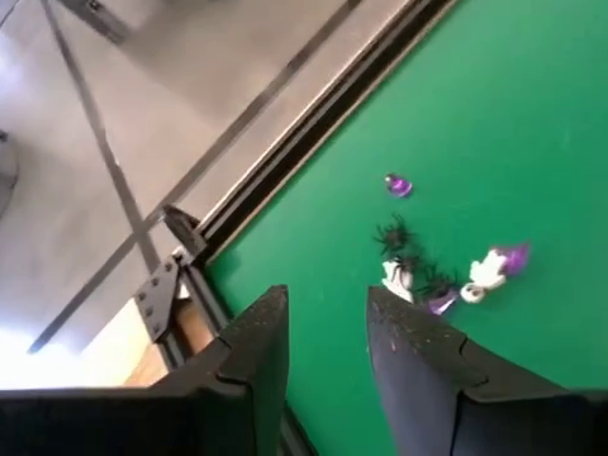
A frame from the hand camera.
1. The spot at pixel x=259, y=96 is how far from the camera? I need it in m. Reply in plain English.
The spot at pixel x=259, y=96 appears at a camera distance of 1.70 metres.
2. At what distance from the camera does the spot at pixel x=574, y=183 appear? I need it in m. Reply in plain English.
The spot at pixel x=574, y=183 is at a depth of 0.26 metres.
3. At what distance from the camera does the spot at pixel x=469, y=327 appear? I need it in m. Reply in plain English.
The range from the camera to the spot at pixel x=469, y=327 is 0.27 metres.
